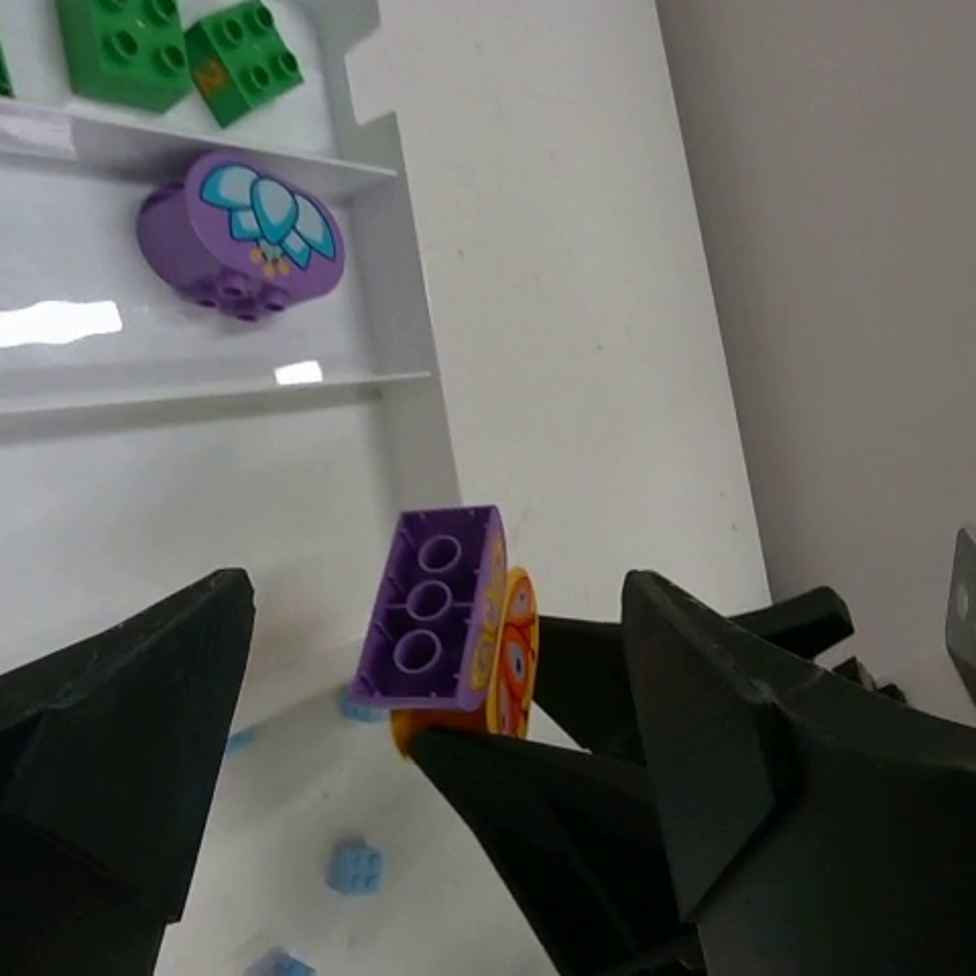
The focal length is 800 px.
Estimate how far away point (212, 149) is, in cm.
25.7
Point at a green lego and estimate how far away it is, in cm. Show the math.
Pixel: (123, 45)
Opposite edges: (68, 55), (186, 55)
Apparent size = 186 - 68 = 118 px
Real size ~ 3.5 cm
Depth = focal length * real size / apparent size = 800 * 3.5 / 118 = 23.7 cm
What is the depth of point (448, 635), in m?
0.217
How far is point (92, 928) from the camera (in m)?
0.088
